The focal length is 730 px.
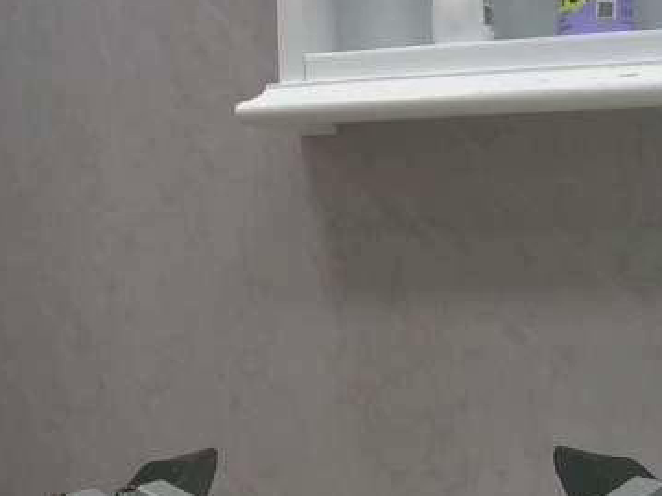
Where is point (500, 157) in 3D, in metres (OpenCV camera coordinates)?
(0.122, -0.065, 0.521)

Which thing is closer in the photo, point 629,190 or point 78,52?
point 629,190

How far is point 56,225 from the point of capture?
62.4cm

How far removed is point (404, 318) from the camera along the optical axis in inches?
21.61

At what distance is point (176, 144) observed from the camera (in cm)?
58.9

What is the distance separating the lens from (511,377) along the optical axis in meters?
0.530

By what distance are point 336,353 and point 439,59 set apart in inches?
9.60

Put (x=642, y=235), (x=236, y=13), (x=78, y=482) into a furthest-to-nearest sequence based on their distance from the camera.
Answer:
1. (x=78, y=482)
2. (x=236, y=13)
3. (x=642, y=235)

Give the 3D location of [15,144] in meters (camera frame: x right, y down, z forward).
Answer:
(-0.269, -0.088, 0.628)

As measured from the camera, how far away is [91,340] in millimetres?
624

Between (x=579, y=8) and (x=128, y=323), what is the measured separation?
421 mm

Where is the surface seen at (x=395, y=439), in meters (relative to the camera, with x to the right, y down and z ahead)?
(0.051, 0.151, 0.558)

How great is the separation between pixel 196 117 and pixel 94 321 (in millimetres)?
196

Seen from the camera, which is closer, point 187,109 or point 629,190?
point 629,190

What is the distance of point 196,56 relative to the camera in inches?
22.78

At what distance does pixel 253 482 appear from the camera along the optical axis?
0.594 metres

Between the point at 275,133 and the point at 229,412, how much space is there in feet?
0.754

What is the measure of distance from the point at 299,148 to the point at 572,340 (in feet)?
0.818

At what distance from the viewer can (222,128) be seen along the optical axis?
1.895 ft

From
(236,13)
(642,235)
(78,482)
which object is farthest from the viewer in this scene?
(78,482)

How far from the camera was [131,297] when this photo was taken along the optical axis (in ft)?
2.001

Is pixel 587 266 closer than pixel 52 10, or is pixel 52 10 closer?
pixel 587 266

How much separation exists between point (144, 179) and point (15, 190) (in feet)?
0.409
